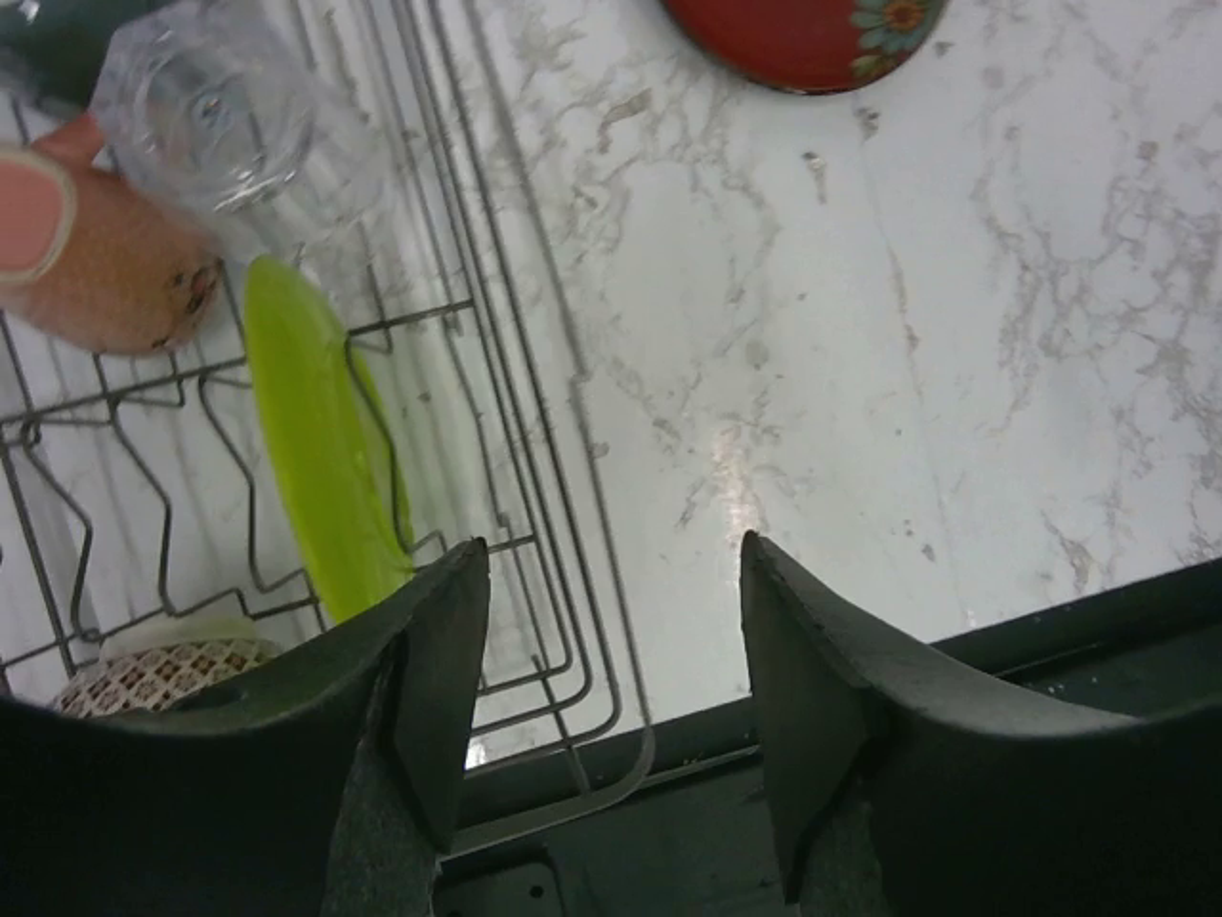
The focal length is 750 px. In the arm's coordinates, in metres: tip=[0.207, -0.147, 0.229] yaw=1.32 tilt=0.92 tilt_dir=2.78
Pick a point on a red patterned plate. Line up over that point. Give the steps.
Red patterned plate: at (799, 46)
Going straight down, the gripper lands at: (557, 513)
Gap right in the picture: about 0.118 m
Gap up in the picture: about 0.227 m
Picture right, in the arm's axes = (cos(yaw), sin(yaw)) = (cos(1.32), sin(1.32)) = (0.248, 0.969)
Picture up, in the arm's axes = (-sin(yaw), cos(yaw)) = (-0.969, 0.248)
Move = gap right * picture right + gap up * picture up = 0.118 * (0.248, 0.969) + 0.227 * (-0.969, 0.248) = (-0.191, 0.171) m
Target = tip + move = (0.207, -0.147) + (-0.191, 0.171) = (0.016, 0.024) m
Length of the move = sqrt((-0.191)^2 + 0.171^2) = 0.256 m
Lined up before moving (within 0.02 m)? 0.256 >= 0.02, so no
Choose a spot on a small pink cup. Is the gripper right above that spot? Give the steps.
Small pink cup: at (100, 268)
Going straight down, the gripper lands at: (557, 513)
Gap right in the picture: about -0.154 m
Gap up in the picture: about 0.086 m
Picture right, in the arm's axes = (cos(yaw), sin(yaw)) = (cos(1.32), sin(1.32)) = (0.248, 0.969)
Picture up, in the arm's axes = (-sin(yaw), cos(yaw)) = (-0.969, 0.248)
Move = gap right * picture right + gap up * picture up = -0.154 * (0.248, 0.969) + 0.086 * (-0.969, 0.248) = (-0.122, -0.128) m
Target = tip + move = (0.207, -0.147) + (-0.122, -0.128) = (0.085, -0.275) m
Length of the move = sqrt((-0.122)^2 + (-0.128)^2) = 0.177 m
Lined up (within 0.02 m)? 0.177 >= 0.02, so no
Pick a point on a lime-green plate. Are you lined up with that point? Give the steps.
Lime-green plate: at (329, 447)
Going straight down, the gripper lands at: (557, 513)
Gap right in the picture: about -0.076 m
Gap up in the picture: about 0.026 m
Picture right, in the arm's axes = (cos(yaw), sin(yaw)) = (cos(1.32), sin(1.32)) = (0.248, 0.969)
Picture up, in the arm's axes = (-sin(yaw), cos(yaw)) = (-0.969, 0.248)
Move = gap right * picture right + gap up * picture up = -0.076 * (0.248, 0.969) + 0.026 * (-0.969, 0.248) = (-0.044, -0.067) m
Target = tip + move = (0.207, -0.147) + (-0.044, -0.067) = (0.163, -0.214) m
Length of the move = sqrt((-0.044)^2 + (-0.067)^2) = 0.080 m
Lined up (within 0.02 m)? 0.080 >= 0.02, so no
